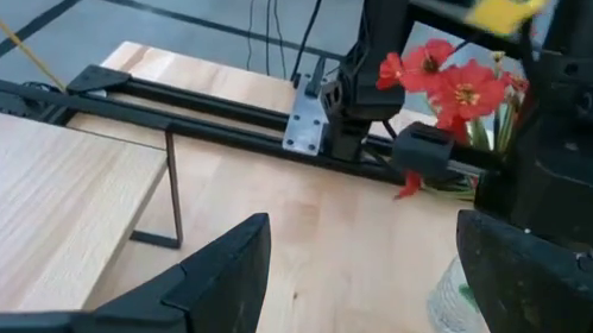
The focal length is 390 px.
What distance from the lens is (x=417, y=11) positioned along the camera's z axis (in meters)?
0.876

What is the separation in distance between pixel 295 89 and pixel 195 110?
0.175 meters

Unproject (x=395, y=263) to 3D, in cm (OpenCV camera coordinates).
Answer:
(11.8, 11.6, 45.5)

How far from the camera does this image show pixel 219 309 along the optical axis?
0.234ft

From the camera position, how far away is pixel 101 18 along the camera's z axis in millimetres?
2198

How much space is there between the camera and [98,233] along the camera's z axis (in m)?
0.267

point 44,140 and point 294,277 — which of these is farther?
point 294,277

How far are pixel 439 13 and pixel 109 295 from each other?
84.2cm

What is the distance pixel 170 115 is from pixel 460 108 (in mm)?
419

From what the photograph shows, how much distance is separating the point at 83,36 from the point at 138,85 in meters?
1.823

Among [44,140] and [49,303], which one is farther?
[44,140]

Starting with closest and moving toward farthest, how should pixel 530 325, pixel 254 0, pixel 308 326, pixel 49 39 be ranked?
pixel 530 325, pixel 308 326, pixel 49 39, pixel 254 0

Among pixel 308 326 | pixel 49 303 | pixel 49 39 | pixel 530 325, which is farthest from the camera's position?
pixel 49 39

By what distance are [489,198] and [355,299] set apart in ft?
0.816

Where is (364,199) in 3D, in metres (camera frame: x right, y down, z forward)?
(0.092, 0.044, 0.517)

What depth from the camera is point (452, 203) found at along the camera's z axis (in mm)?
534

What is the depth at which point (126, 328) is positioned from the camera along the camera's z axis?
1.81 inches

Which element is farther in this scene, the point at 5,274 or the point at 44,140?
the point at 44,140

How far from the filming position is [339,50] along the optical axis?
92.80 inches

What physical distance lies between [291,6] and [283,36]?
41.6 centimetres

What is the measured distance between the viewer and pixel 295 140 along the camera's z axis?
1.763 feet

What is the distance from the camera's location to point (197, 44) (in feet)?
7.181

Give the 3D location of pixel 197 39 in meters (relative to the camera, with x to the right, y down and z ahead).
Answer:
(-0.558, -0.722, 2.216)
